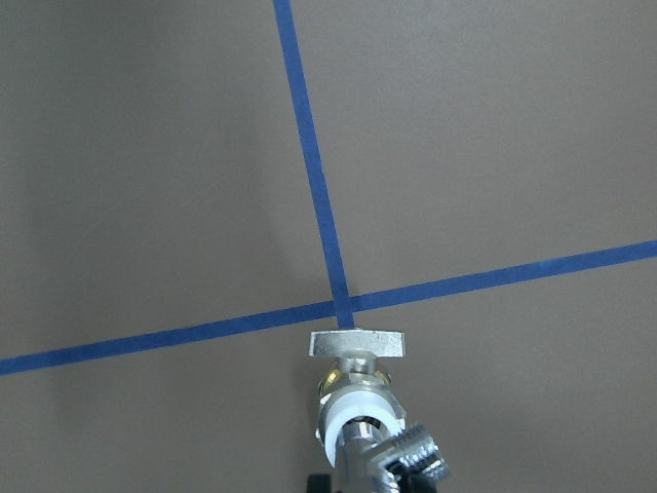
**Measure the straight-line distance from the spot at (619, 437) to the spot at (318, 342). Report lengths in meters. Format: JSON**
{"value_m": 0.20}

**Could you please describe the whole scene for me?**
The photo looks onto a plain grey surface marked with thin, straight blue lines that meet near the middle. Close to where they meet is a shiny metal fitting with a flat handle-like top, a white ring and a ridged, threaded-looking end.

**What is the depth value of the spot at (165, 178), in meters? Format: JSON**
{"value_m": 0.30}

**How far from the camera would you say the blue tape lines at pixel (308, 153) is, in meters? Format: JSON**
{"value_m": 0.30}

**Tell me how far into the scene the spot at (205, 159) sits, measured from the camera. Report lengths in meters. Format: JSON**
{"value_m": 0.30}

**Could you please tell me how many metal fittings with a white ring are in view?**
Just one

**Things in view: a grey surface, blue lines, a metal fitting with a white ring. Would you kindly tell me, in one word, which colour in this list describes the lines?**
Blue

